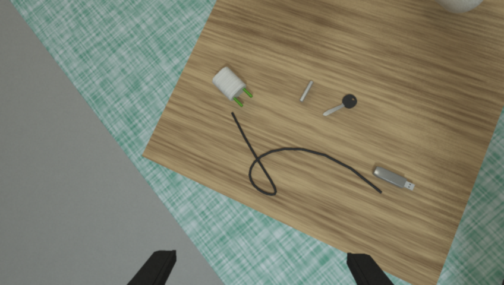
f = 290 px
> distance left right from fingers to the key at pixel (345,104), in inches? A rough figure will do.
Should be 5in to the right.
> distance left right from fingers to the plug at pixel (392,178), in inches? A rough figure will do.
Should be 7in to the right.
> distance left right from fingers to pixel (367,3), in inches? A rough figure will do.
Should be 6in to the right.
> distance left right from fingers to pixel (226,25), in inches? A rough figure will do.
Should be 2in to the left.
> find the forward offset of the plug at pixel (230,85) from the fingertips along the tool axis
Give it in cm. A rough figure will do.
Something like 31cm.
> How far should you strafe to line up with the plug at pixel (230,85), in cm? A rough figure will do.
4cm to the left, roughly.
